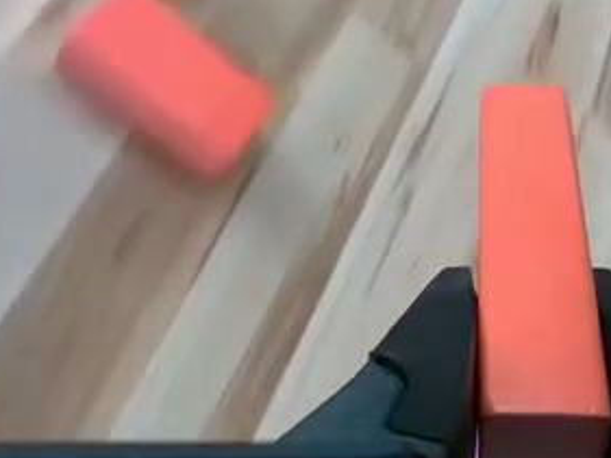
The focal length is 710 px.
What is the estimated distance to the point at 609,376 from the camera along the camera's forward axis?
7.4cm

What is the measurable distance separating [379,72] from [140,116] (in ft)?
0.351

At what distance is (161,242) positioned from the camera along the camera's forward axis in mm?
257

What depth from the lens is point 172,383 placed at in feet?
0.825

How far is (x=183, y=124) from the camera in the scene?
0.771ft

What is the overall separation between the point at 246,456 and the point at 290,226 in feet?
0.786

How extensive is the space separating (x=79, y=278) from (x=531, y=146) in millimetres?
178

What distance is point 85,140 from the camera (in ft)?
0.825

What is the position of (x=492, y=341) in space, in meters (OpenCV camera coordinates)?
(0.022, 0.013, 0.081)

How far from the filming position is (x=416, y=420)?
0.206 feet

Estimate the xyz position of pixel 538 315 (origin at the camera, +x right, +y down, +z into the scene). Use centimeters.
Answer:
(2.8, 1.1, 8.2)

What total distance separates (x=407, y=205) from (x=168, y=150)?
0.331 feet

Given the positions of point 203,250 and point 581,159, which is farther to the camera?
point 581,159

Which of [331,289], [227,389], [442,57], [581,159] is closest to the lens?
[227,389]

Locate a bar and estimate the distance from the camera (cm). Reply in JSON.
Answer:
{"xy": [538, 287], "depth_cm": 8.5}

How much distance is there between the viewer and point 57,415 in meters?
0.237

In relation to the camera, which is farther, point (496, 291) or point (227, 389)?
point (227, 389)

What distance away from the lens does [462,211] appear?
31.0 cm
